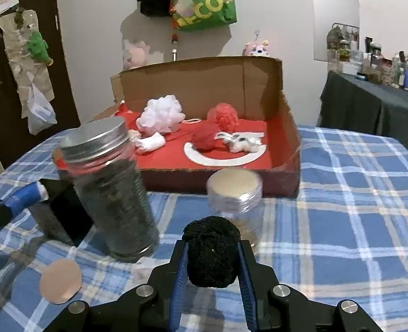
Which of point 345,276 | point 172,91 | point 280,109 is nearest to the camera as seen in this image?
point 345,276

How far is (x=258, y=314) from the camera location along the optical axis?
0.208 ft

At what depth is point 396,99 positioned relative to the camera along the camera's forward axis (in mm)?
593

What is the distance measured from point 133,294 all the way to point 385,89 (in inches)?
46.18

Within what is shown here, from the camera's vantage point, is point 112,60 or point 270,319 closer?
point 270,319

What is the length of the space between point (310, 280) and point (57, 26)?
2033mm

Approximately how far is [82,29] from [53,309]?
70.18 inches

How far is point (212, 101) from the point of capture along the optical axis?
0.474m

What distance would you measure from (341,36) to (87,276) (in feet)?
4.908

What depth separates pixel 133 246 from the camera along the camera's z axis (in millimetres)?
189

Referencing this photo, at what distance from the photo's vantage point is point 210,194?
0.534ft

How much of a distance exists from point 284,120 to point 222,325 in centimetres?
29.4

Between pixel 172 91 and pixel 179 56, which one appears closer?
pixel 172 91

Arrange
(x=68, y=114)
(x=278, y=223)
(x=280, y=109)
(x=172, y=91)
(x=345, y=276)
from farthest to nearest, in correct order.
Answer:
(x=68, y=114) → (x=172, y=91) → (x=280, y=109) → (x=278, y=223) → (x=345, y=276)

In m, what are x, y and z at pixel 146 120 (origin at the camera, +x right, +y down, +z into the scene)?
(-0.109, -0.088, 0.418)

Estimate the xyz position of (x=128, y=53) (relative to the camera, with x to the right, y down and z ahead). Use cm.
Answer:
(-48.5, -73.8, 128.1)

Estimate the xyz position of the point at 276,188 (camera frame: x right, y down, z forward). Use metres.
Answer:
(0.083, 0.025, 0.249)

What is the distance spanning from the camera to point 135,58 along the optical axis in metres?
1.255

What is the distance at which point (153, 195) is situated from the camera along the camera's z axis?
0.273 metres

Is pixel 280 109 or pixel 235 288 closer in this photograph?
pixel 235 288

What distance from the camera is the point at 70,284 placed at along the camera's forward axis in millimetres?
168

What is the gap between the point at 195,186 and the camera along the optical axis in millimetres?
267

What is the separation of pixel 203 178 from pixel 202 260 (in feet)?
0.508
